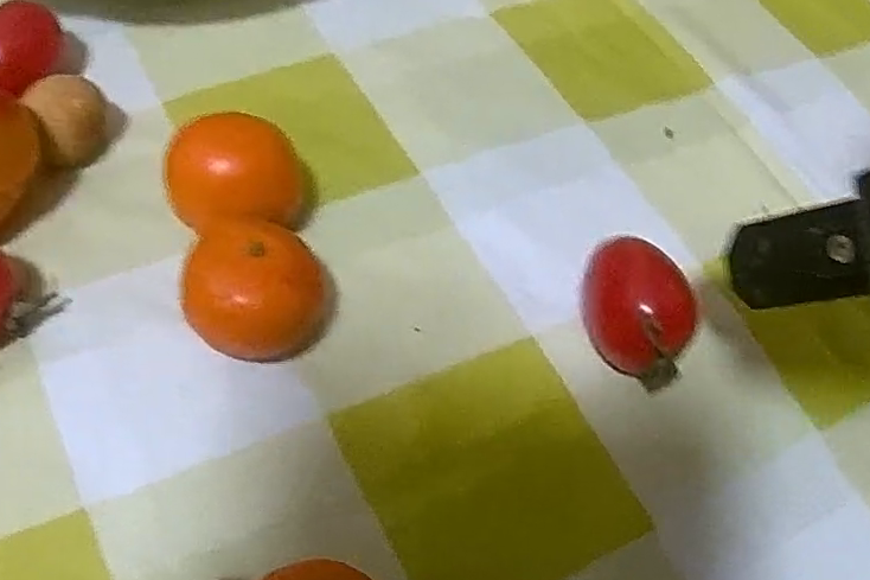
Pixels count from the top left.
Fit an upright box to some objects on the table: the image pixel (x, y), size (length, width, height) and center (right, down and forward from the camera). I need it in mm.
1. red cherry tomato: [640, 311]; [31, 24, 21]; [47, 5, 211] mm

